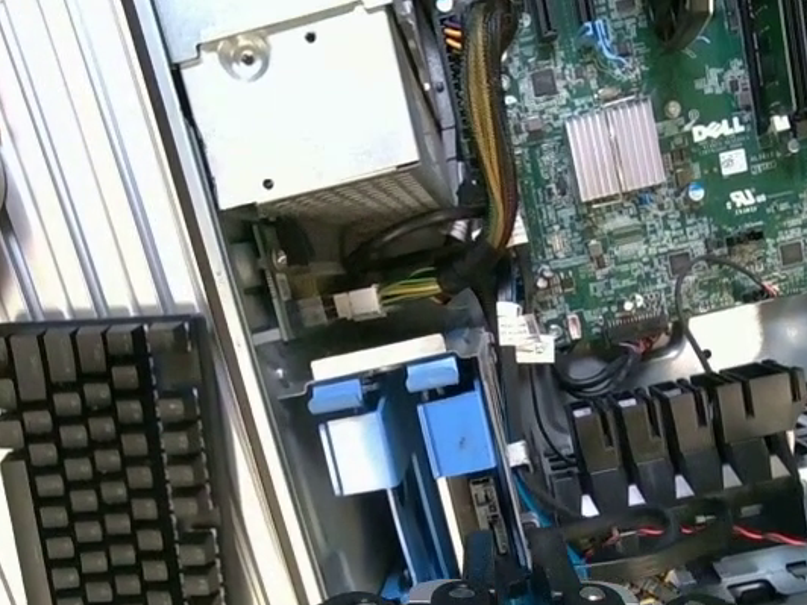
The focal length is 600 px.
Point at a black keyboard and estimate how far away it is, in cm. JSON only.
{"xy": [108, 405], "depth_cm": 33.4}
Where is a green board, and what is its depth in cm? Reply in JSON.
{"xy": [610, 255], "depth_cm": 32.2}
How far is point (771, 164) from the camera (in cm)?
31.1
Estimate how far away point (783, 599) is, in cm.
24.7
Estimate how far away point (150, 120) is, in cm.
34.2
